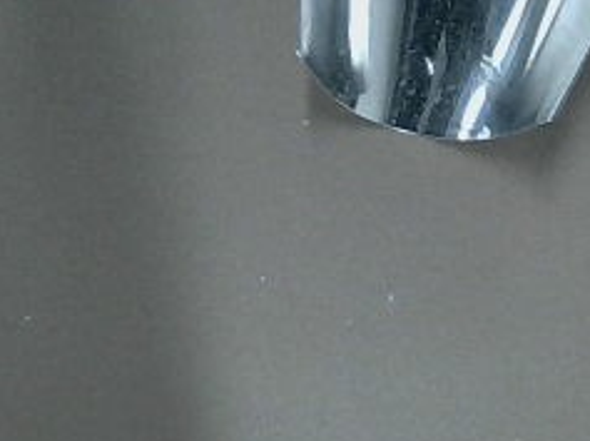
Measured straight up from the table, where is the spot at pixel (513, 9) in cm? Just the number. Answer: 1.8
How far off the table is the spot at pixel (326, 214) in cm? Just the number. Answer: 0.0
